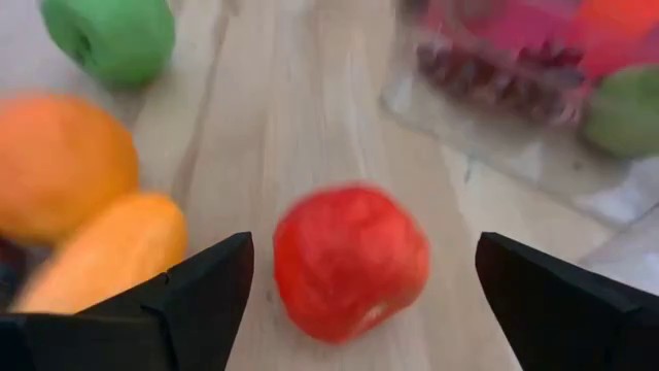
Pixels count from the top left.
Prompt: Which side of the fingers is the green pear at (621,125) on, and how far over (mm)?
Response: right: 223

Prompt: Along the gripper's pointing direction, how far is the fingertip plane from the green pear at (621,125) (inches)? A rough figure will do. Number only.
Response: 7

